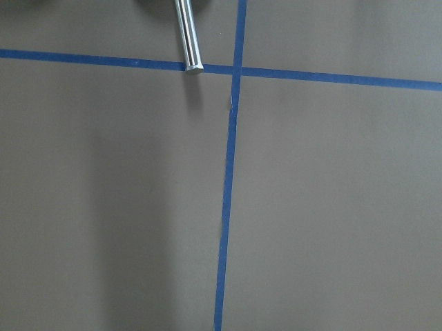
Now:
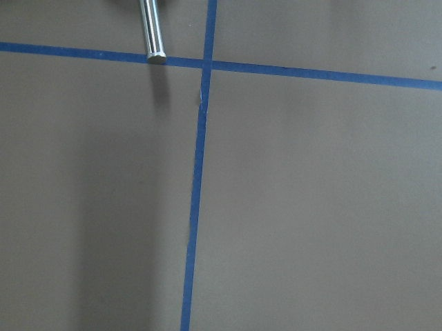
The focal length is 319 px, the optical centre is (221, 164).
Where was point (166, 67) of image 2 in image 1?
[199, 75]
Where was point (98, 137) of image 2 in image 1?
[136, 141]
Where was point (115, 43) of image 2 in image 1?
[150, 52]
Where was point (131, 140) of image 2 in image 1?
[167, 143]
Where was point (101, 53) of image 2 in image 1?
[136, 61]
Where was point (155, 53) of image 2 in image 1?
[194, 66]
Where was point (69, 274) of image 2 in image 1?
[112, 267]
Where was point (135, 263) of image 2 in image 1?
[173, 256]
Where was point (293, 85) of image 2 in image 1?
[318, 89]
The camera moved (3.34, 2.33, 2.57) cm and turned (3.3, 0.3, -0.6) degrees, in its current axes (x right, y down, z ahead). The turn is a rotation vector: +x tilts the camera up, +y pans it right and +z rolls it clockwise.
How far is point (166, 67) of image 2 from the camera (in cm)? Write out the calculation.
Match in image 1: (199, 75)
Lens distortion: small
With the camera's turn undone = (199, 75) rotated by (-3.3, -0.3, 0.6) degrees = (198, 94)
Disparity in x = 198 - 166 = 32 px
Pixels from centre = 198 - 221 = -23 px
Depth = (focal length · move right - pixels from centre · move ahead) / disparity = (319 · 3.34 - (-23) · 2.57) / 32 = (1065.46 - (-59.11)) / 32 = 1124.57 / 32 = 35.1 cm
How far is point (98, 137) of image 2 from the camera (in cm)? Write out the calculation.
Match in image 1: (136, 141)
Lens distortion: small
With the camera's turn undone = (136, 141) rotated by (-3.3, -0.3, 0.6) degrees = (135, 158)
Disparity in x = 135 - 98 = 37 px
Pixels from centre = 135 - 221 = -86 px
Depth = (focal length · move right - pixels from centre · move ahead) / disparity = (319 · 3.34 - (-86) · 2.57) / 37 = (1065.46 - (-221.02)) / 37 = 1286.48 / 37 = 34.8 cm
